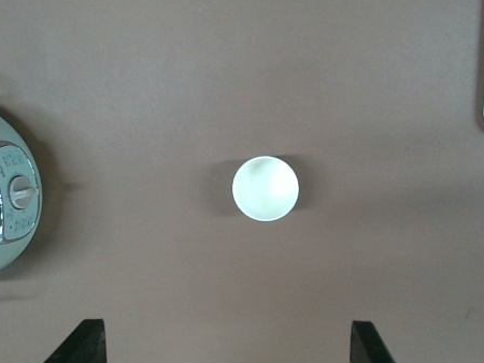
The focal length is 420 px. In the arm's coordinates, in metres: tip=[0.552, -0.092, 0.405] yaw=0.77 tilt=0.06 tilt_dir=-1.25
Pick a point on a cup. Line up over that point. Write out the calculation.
Cup: at (266, 184)
Going straight down, the gripper lands at: (254, 194)
Gap right in the picture ≈ 0.015 m
Gap up in the picture ≈ 0.011 m
Picture right, in the arm's axes = (cos(yaw), sin(yaw)) = (cos(0.77), sin(0.77)) = (0.718, 0.696)
Picture up, in the arm's axes = (-sin(yaw), cos(yaw)) = (-0.696, 0.718)
Move = gap right · picture right + gap up · picture up = 0.015 · (0.718, 0.696) + 0.011 · (-0.696, 0.718) = (0.003, 0.018) m
Goal = tip + move = (0.552, -0.092) + (0.003, 0.018) = (0.555, -0.074) m
Length of the move = √(0.003² + 0.018²) = 0.018 m
Lined up to begin with (within 0.02 m)? 0.018 < 0.02, so yes
